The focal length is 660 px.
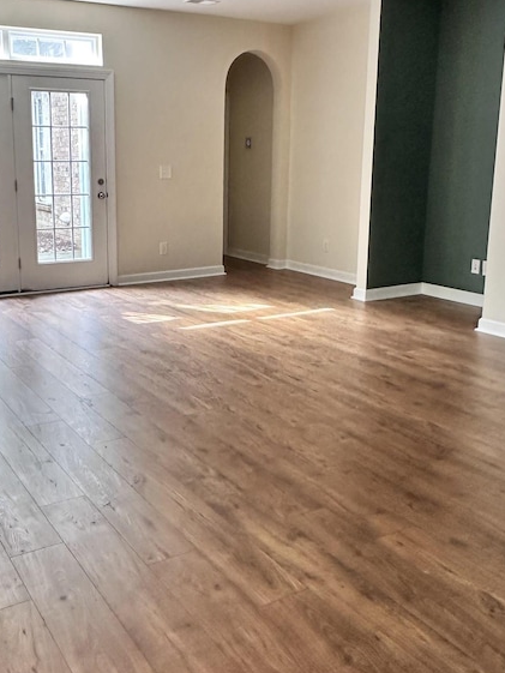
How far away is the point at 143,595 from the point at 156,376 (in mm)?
2047

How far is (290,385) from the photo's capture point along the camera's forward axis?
3911 millimetres

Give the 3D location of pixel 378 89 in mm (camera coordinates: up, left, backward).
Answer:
(2166, -1100, -5786)

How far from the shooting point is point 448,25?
595cm

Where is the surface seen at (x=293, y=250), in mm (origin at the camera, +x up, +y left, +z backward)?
(1015, -471, -7774)

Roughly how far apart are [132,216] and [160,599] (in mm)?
5144

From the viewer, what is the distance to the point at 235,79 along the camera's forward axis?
8159 millimetres

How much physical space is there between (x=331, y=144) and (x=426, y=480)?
492 centimetres

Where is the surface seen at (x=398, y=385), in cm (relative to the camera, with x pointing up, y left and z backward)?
(-28, -85, -398)

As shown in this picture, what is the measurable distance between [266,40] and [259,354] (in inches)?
167

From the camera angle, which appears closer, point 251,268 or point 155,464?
point 155,464

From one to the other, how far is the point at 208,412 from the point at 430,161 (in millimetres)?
3993

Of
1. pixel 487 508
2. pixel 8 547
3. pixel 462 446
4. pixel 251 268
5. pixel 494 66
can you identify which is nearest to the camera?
pixel 8 547

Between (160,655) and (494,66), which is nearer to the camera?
(160,655)

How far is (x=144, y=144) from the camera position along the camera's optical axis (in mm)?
6556

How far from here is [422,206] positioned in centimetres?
640

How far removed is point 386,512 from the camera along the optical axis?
257cm

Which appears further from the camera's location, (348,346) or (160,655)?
(348,346)

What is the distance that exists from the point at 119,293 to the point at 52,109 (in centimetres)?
183

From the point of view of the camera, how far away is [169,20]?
6.44 meters

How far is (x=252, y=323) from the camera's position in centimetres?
534

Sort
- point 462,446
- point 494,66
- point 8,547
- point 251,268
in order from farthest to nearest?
point 251,268 > point 494,66 > point 462,446 > point 8,547

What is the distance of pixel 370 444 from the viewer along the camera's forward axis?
3.16 metres
